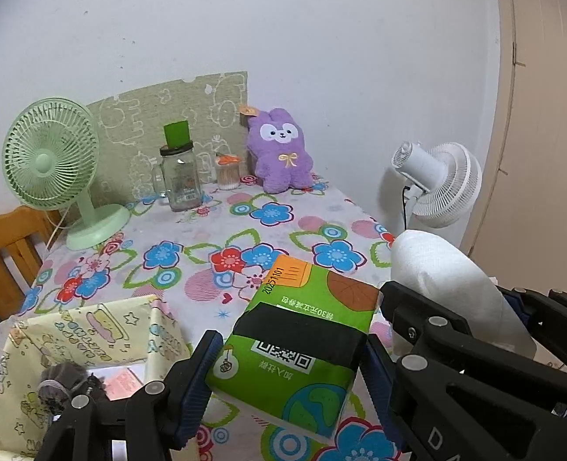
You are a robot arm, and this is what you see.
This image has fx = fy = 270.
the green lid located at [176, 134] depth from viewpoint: 49 cm
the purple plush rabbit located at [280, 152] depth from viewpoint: 59 cm
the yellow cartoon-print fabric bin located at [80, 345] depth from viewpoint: 20 cm
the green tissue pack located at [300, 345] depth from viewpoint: 9 cm
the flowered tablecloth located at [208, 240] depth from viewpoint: 45 cm
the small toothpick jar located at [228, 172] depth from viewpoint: 62 cm
